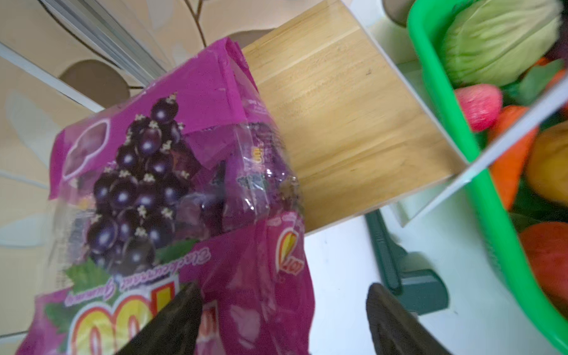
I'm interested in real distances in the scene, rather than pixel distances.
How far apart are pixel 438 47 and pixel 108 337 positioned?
0.393 meters

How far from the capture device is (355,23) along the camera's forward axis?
7.24 inches

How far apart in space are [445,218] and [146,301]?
0.979 ft

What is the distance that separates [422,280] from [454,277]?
0.042m

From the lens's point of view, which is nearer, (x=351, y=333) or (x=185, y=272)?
(x=185, y=272)

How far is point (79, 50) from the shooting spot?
0.961ft

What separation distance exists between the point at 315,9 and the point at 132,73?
31.7 cm

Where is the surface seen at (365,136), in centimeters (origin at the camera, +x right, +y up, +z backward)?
(5.7, 2.7, -14.5)

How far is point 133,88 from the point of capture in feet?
1.177

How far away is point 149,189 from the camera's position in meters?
0.108

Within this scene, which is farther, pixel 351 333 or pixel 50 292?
pixel 351 333

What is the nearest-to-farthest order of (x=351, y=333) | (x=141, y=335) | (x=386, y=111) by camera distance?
(x=141, y=335)
(x=386, y=111)
(x=351, y=333)

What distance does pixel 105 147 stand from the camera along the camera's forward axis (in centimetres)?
11.8

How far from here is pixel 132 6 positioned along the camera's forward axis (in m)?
0.290

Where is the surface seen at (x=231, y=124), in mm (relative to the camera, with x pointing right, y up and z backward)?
(-27, 25, -107)

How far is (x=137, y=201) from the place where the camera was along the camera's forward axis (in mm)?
108

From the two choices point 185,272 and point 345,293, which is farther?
point 345,293

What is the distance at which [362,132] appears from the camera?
147 millimetres

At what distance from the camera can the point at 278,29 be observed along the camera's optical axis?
0.215 m

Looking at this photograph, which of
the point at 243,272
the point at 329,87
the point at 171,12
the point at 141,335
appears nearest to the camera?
the point at 141,335

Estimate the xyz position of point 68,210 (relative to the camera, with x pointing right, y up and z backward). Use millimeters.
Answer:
(-123, -18, -120)

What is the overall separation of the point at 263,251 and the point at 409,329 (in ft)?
0.189
